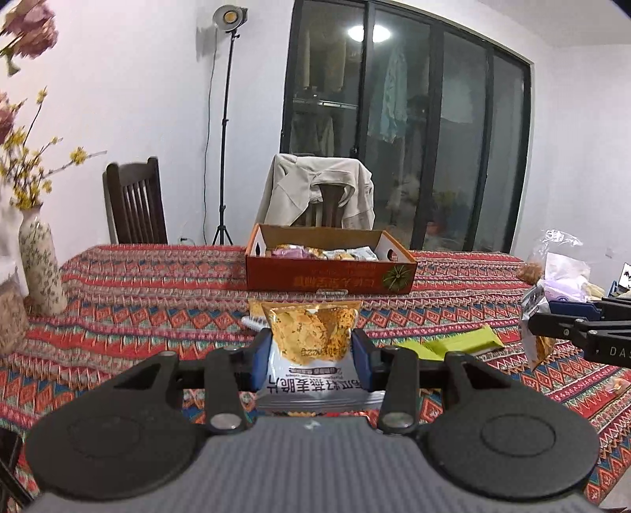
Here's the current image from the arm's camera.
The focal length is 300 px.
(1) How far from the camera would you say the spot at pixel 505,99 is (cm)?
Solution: 200.5 cm
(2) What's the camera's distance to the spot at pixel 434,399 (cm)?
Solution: 30.8 cm
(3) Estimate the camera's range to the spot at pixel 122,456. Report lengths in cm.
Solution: 3.9 cm
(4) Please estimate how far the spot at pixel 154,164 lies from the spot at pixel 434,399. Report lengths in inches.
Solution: 48.2 in
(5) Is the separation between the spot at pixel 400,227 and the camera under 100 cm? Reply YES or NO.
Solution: NO
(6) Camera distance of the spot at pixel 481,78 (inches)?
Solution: 74.8 in
